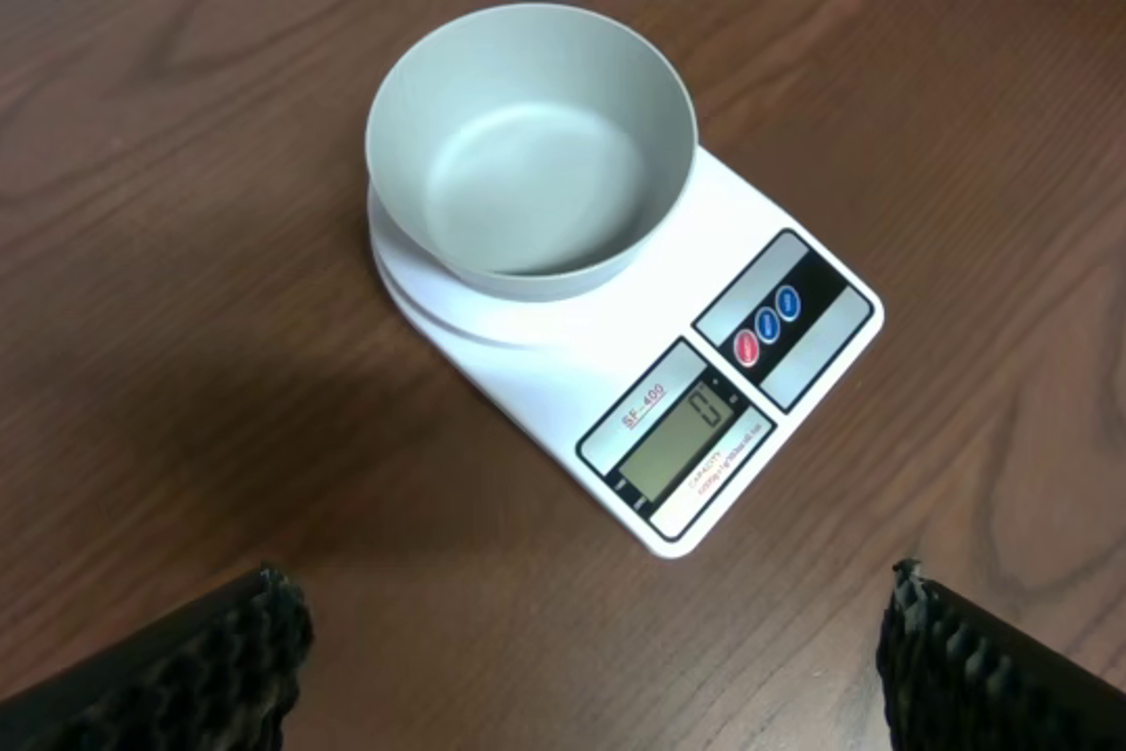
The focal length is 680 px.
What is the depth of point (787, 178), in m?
0.340
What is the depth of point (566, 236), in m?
0.278
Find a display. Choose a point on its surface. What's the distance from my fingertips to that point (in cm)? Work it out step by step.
Where the fingertips would meet: at (593, 616), depth ≈ 9.5 cm
Display: at (699, 418), depth ≈ 28.0 cm
Forward = object depth - fingertip depth = 28.0 - 9.5 = 18.5 cm
Right of the fingertips ≈ 4.2 cm
Down from the fingertips ≈ -1.7 cm
Distance = √(forward² + right² + down²) = √(18.5² + 4.2² + (-1.7)²) = 19.0 cm
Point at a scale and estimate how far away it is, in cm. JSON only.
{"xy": [662, 374], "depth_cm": 28.3}
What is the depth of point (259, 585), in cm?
8.9
